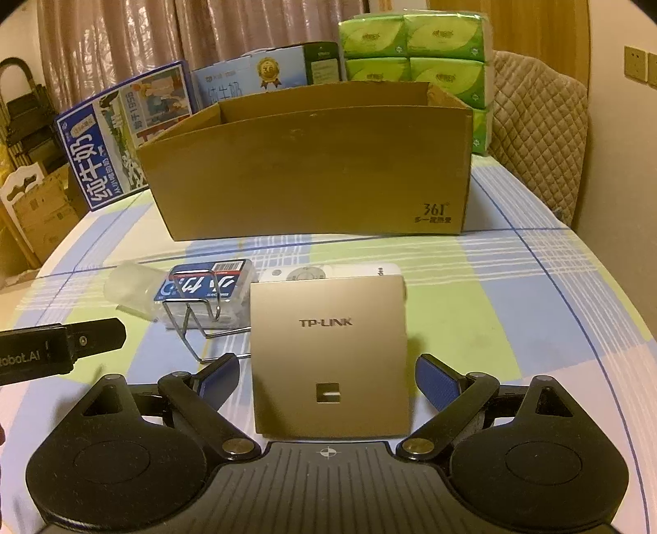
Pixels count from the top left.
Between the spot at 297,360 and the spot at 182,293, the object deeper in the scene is the spot at 182,293.
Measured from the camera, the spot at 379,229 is 11.6 inches away.
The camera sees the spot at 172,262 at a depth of 12.2 inches.
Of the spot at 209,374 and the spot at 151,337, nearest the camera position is the spot at 209,374.
